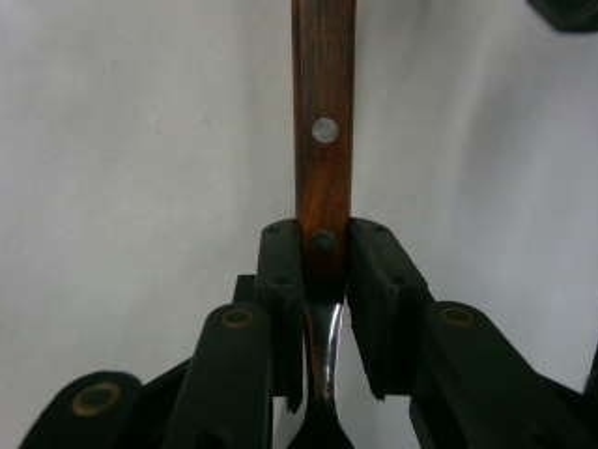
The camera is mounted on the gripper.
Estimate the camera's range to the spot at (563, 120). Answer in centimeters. 13.8
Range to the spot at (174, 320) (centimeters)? 11.5
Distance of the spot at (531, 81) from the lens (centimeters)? 13.6
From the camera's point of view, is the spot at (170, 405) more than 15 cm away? no
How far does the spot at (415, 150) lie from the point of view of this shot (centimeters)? 12.9
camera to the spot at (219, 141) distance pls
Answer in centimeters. 11.9
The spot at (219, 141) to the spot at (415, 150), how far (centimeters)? 6.1
